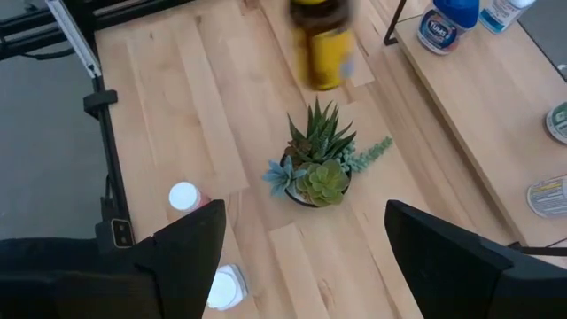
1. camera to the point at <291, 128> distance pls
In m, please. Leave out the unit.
0.403
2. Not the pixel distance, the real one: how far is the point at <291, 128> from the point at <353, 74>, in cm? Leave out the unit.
20.1
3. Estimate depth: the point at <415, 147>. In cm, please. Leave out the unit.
47.5
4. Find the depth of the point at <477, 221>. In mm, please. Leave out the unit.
436
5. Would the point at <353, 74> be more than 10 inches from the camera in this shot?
yes
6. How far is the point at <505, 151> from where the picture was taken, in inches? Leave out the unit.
16.5
